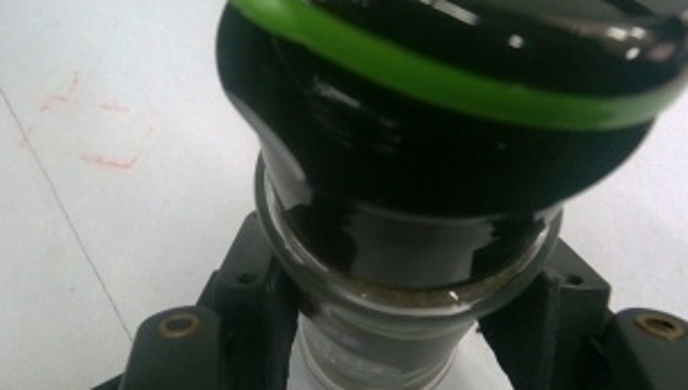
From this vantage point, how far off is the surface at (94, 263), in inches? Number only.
5.7
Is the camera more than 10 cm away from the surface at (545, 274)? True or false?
false
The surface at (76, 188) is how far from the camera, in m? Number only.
0.159
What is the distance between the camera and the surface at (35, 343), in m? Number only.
0.133
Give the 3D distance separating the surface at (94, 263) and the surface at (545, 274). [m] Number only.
0.127
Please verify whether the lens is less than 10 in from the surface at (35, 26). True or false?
true
